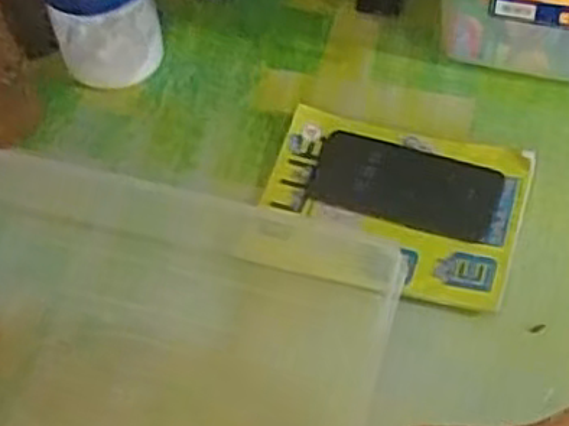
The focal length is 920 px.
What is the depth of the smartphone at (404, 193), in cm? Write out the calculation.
Edge pixels: (315, 160), (499, 211)
Actual size across the line of sight: about 15.8 cm
Size in the image = sqrt((499 - 315)^2 + (211 - 160)^2) = 191 px
Depth = focal length * actual size / size in the image = 920 * 15.8 / 191 = 76.1 cm
